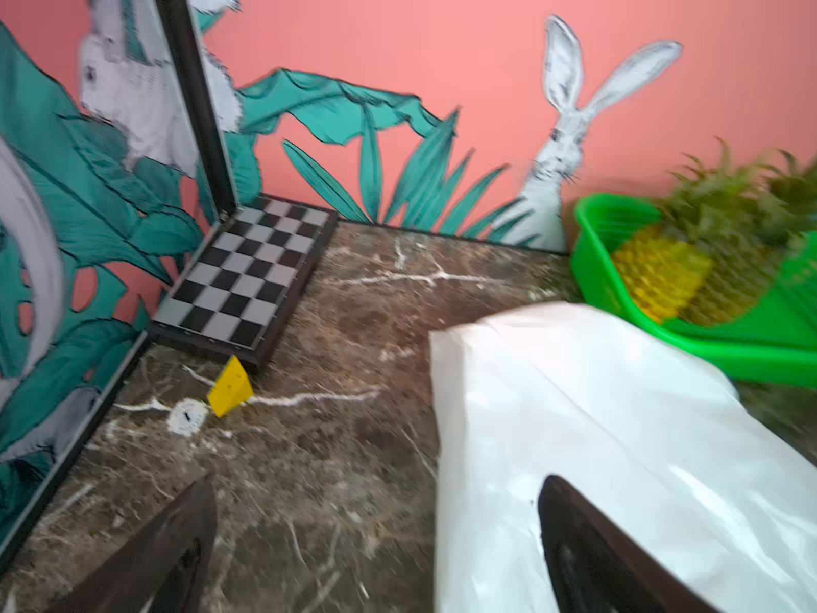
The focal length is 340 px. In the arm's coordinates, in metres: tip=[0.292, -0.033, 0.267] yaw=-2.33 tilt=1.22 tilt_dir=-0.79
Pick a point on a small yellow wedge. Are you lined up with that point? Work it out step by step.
Small yellow wedge: pixel (230, 394)
Where the gripper would land if it went straight down: (342, 587)
Gap right in the picture ≈ -0.125 m
Gap up in the picture ≈ 0.145 m
Picture right, in the arm's axes = (cos(yaw), sin(yaw)) = (cos(-2.33), sin(-2.33)) = (-0.688, -0.725)
Picture up, in the arm's axes = (-sin(yaw), cos(yaw)) = (0.725, -0.688)
Move = gap right × picture right + gap up × picture up = -0.125 × (-0.688, -0.725) + 0.145 × (0.725, -0.688) = (0.191, -0.009) m
Target = tip + move = (0.292, -0.033) + (0.191, -0.009) = (0.483, -0.042) m
Length of the move = √(0.191² + (-0.009)²) = 0.191 m
Lined up (within 0.02 m)? 0.191 ≥ 0.02, so no
